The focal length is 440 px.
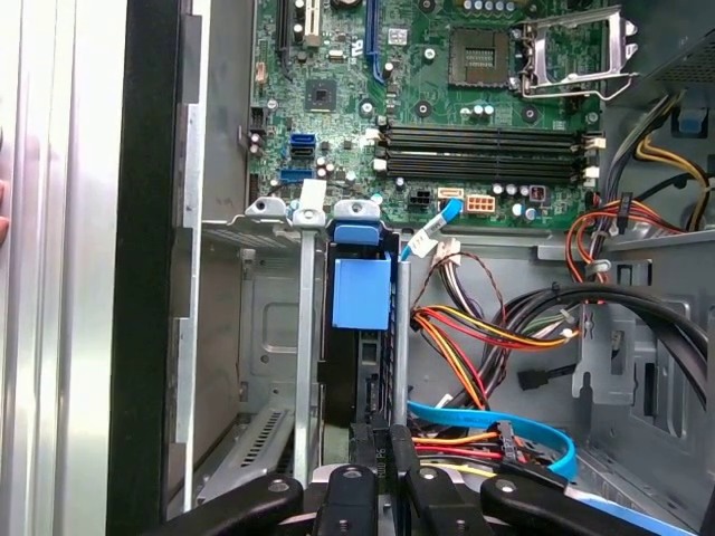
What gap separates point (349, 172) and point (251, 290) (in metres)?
0.110

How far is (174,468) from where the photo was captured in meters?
0.156

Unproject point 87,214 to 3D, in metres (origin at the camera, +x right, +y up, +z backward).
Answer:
(-0.201, 0.044, -0.327)

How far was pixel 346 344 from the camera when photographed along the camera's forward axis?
171 millimetres

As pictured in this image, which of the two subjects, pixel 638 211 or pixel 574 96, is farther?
pixel 574 96

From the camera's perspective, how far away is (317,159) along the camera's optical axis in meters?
0.303

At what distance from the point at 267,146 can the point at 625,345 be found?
0.265 metres

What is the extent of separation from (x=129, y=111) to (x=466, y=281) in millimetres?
238

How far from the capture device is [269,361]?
12.66 inches

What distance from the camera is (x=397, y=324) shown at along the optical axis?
0.176 m

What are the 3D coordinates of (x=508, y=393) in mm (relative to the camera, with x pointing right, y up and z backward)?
(111, -88, -323)

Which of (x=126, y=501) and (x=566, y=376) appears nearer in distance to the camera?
(x=126, y=501)

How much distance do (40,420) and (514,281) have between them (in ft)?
1.194

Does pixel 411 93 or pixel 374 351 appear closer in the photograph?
pixel 374 351

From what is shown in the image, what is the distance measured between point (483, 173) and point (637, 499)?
211mm

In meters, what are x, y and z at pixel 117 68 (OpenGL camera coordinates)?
(-0.180, 0.154, -0.328)

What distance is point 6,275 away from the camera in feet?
1.068

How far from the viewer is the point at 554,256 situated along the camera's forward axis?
31.4cm

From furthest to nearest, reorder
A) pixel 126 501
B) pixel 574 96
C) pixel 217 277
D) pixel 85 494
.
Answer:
pixel 85 494 > pixel 574 96 > pixel 217 277 > pixel 126 501

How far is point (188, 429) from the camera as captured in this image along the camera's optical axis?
15.7 centimetres

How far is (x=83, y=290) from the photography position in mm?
326

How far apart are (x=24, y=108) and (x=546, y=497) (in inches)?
16.17

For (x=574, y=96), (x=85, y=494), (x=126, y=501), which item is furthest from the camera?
(x=85, y=494)
